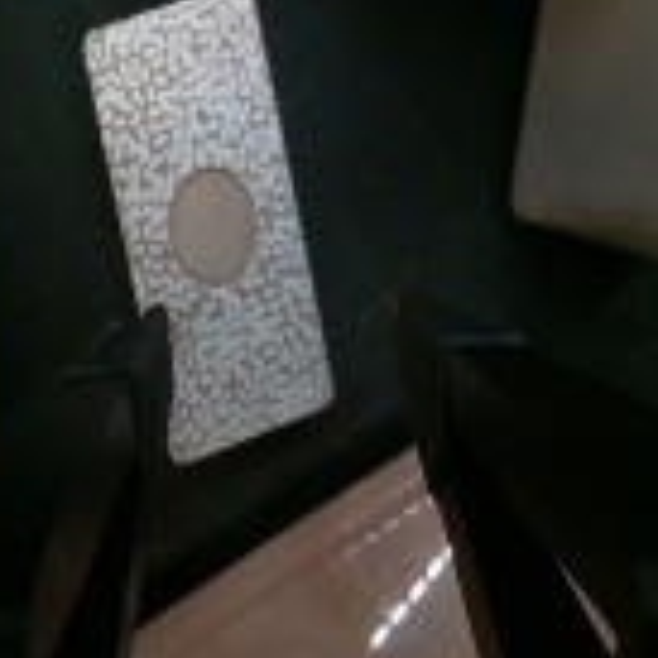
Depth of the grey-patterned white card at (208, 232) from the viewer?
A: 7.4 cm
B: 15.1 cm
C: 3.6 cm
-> B
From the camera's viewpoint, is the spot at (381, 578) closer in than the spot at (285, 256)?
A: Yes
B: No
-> B
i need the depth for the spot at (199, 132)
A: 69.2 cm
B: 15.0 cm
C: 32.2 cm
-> B
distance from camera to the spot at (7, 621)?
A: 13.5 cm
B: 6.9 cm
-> B
